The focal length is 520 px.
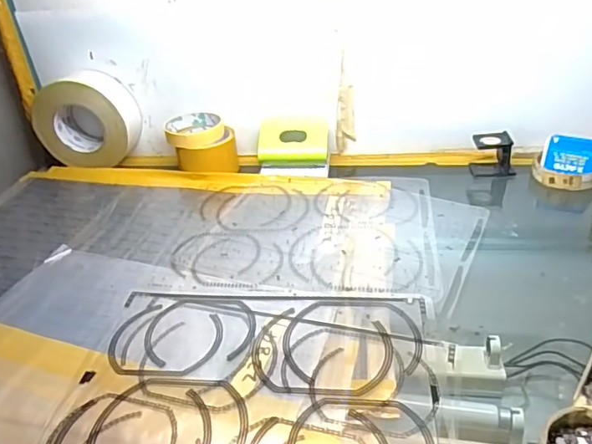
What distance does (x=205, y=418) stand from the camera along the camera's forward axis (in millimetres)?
390

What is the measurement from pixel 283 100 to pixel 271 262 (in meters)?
0.306

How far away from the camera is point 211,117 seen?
0.778m

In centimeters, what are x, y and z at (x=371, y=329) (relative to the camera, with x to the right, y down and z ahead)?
(6.8, 9.7, 46.2)

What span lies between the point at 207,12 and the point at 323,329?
50.2 cm

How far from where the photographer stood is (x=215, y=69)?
0.769m

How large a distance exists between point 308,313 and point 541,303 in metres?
0.436

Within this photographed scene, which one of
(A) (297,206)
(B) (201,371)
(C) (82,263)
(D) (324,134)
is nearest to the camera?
(B) (201,371)

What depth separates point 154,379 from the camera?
0.429 meters

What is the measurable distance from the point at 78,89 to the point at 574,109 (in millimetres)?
698

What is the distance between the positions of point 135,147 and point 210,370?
496mm

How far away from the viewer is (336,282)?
52.2cm

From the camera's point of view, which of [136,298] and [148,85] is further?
[148,85]

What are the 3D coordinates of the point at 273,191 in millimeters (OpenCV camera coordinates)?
(-30, -42, 701)

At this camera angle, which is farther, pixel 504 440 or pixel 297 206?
pixel 297 206

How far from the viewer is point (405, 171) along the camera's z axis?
2.584 ft

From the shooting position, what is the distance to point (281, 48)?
0.738 m

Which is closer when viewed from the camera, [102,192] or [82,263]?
[82,263]

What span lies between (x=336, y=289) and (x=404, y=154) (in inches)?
13.74

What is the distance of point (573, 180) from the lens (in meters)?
0.667

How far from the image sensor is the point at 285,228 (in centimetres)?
61.4

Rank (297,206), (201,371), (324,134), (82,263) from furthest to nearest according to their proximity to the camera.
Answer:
(324,134) → (297,206) → (82,263) → (201,371)

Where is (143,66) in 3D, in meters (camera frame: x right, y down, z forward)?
(-0.227, -0.231, 0.768)
